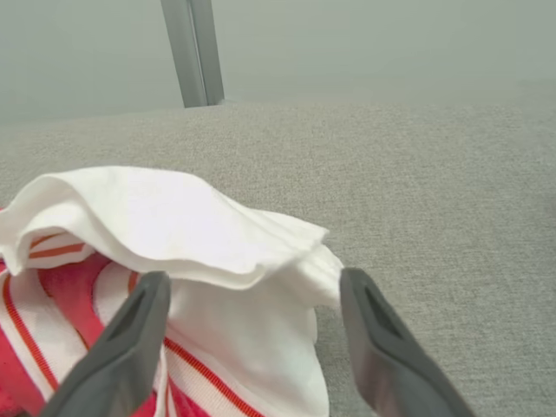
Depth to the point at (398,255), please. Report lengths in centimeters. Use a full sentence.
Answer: The camera sees the point at (398,255) at a depth of 22.4 cm.
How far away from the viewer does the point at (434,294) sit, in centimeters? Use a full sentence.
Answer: In camera coordinates, the point at (434,294) has a depth of 20.3 cm.
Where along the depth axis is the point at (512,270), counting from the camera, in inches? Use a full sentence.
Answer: In this image, the depth of the point at (512,270) is roughly 8.4 in.
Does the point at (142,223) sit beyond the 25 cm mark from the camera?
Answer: nope
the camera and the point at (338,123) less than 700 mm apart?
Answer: yep
